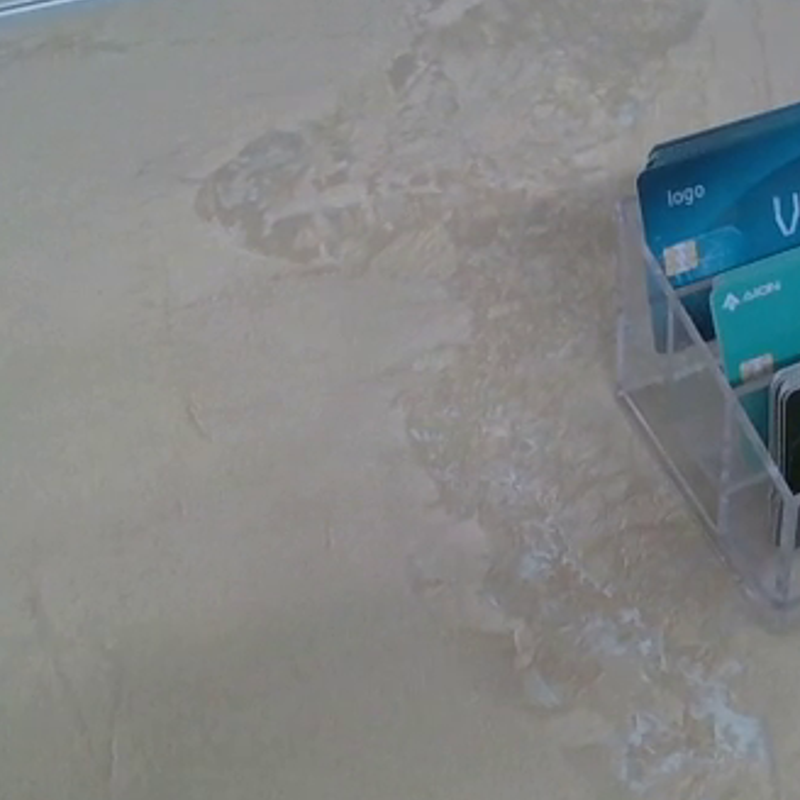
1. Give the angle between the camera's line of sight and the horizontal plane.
53°
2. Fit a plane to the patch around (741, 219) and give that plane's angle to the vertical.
34°
